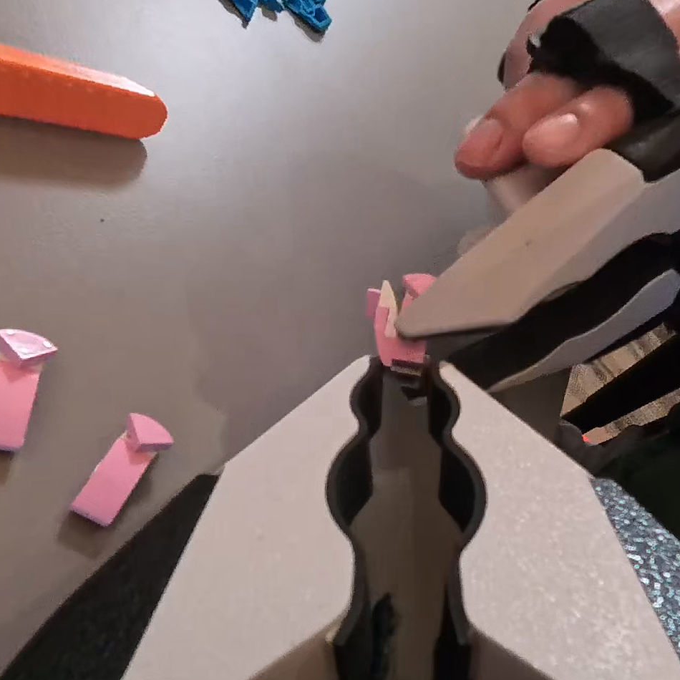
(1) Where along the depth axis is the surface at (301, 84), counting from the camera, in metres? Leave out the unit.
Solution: 0.244
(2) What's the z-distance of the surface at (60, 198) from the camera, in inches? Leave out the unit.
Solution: 6.1
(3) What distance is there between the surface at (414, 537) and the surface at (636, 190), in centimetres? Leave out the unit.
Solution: 10.9
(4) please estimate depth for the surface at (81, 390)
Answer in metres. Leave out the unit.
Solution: 0.133
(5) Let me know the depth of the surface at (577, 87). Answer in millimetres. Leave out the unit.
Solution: 158
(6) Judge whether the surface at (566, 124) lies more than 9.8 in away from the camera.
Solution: No.
